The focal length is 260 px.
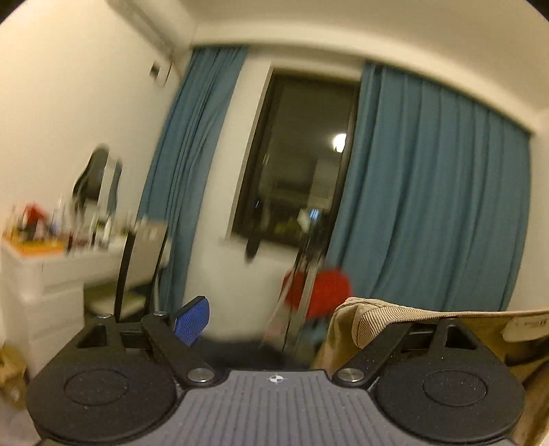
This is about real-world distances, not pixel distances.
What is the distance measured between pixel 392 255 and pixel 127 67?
216.6cm

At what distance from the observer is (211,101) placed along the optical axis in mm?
1725

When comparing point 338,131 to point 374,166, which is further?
point 338,131

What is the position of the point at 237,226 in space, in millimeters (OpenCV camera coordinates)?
(-308, -102, 1948)

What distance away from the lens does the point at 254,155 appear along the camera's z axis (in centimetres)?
191.0

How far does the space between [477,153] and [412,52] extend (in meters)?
0.907

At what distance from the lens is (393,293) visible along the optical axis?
1594mm

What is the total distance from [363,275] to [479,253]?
987 mm

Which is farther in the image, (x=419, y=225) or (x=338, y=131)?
(x=338, y=131)

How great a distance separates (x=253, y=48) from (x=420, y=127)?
4.779 ft

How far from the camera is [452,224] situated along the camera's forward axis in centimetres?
151.1

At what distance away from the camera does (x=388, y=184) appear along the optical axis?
1.557m

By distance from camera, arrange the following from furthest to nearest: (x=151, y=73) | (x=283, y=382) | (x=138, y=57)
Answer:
(x=151, y=73) > (x=138, y=57) > (x=283, y=382)

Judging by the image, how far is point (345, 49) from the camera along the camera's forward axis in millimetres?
1423

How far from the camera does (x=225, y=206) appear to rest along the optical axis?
1862 millimetres

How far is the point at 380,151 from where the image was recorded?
5.104 ft

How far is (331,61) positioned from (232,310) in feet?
6.897

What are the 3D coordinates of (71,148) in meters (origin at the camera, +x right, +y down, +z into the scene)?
(-1.164, -0.519, 1.022)

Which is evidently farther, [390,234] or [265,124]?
[265,124]

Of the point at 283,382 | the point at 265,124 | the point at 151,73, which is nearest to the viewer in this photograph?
the point at 283,382

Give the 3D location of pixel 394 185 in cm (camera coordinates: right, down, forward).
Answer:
(76.7, -36.3, 154.5)

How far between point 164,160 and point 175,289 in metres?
1.012

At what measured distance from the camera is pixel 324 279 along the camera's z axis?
136.2 centimetres
